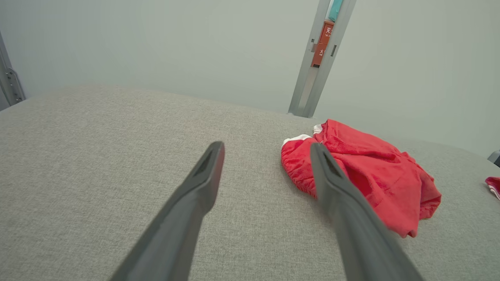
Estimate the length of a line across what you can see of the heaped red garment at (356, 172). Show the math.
True span: about 21.4 cm
Endpoints: (285, 140), (436, 208)
Apparent span = sqrt((436 - 285)^2 + (208 - 140)^2) = 166 px
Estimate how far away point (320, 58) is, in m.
0.701
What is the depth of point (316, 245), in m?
0.218
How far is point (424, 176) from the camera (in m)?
0.243
